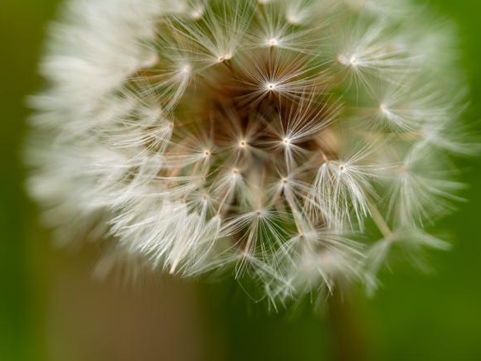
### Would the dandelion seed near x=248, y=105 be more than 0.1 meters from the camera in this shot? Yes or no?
no

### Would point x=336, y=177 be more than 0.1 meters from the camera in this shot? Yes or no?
no

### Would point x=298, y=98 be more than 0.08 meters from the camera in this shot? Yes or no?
no

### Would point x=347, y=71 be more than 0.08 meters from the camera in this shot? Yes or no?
no

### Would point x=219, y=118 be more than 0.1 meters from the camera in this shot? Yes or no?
no

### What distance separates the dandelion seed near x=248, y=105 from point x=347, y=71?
about 0.4 inches

